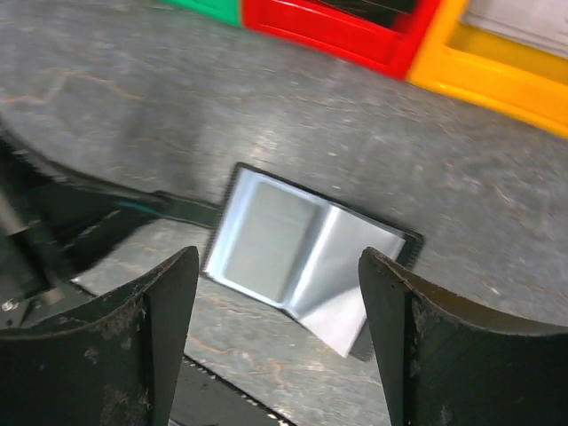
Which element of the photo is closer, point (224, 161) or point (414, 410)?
point (414, 410)

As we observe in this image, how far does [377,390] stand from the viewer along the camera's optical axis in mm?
286

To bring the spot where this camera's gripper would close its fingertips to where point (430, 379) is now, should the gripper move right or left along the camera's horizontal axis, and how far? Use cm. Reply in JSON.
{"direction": "right", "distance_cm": 3.7}

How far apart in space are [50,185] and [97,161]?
0.406 feet

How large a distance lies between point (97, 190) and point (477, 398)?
0.219 metres

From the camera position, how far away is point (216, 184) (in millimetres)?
291

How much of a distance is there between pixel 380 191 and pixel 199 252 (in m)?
0.159

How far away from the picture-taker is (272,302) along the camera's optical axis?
11.56 inches

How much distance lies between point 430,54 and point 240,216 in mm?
178

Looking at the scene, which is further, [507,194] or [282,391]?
[282,391]

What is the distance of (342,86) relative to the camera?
0.264m

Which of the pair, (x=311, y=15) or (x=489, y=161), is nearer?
(x=311, y=15)

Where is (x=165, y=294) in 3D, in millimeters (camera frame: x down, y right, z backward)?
(25, -36, -107)

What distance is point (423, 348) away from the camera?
0.277 feet

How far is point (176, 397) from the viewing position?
0.320 meters

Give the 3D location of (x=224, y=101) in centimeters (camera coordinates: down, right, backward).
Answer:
(-9.2, -4.7, -28.2)

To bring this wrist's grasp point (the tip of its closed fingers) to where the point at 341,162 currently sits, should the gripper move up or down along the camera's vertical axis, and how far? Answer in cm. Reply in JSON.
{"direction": "up", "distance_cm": 5.8}

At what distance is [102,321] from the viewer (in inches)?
2.92

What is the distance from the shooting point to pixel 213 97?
283 mm

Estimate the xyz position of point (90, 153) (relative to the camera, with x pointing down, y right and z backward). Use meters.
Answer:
(-0.054, -0.172, -0.309)

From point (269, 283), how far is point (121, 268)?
139 mm

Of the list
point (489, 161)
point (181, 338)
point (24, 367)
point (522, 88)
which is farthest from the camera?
point (489, 161)

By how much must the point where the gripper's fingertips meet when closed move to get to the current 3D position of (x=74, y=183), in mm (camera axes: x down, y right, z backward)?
(-36, -119, -52)

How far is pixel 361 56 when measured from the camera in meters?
0.227

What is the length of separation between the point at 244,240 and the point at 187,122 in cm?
10.9

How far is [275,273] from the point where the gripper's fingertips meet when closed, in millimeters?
144

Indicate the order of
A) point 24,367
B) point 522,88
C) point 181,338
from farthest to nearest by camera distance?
1. point 522,88
2. point 181,338
3. point 24,367
